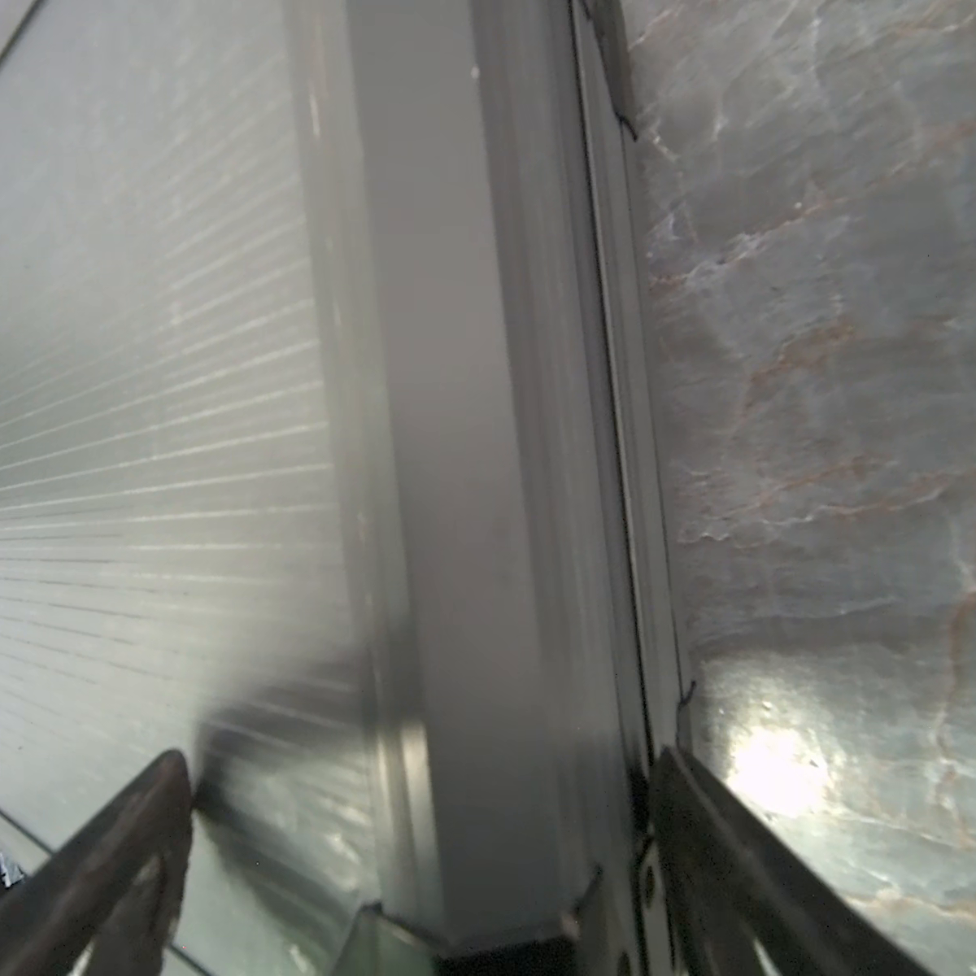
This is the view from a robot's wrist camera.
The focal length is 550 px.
How much does the wrist need to advance for the fingertips to be even with the ribbed lid at x=106, y=424?
[A] 0.6 in
[B] 1.3 in
Answer:
B
Is the arm lined up on the ribbed lid at x=106, y=424, give or take 1.6 in?
[A] Yes
[B] No
Answer:
B
